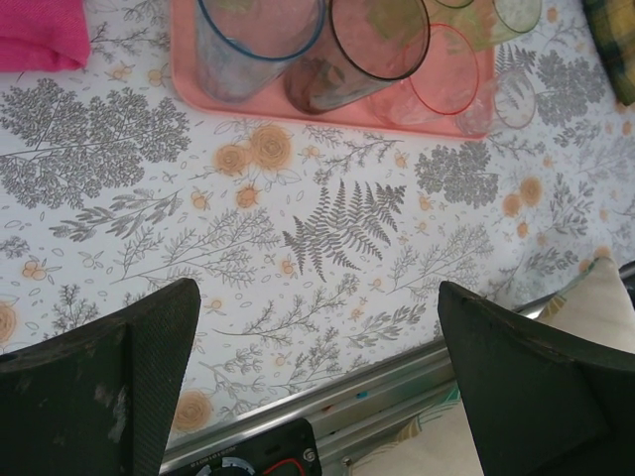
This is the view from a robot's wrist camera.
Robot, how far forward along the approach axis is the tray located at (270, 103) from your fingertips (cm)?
approx. 26.9 cm
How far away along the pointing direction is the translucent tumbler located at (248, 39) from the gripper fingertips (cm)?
approx. 28.9 cm
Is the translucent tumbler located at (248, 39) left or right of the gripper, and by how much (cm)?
left: 6.5 cm
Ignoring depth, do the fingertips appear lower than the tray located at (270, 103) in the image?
yes
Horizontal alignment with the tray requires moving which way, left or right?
left
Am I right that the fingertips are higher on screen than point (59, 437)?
yes
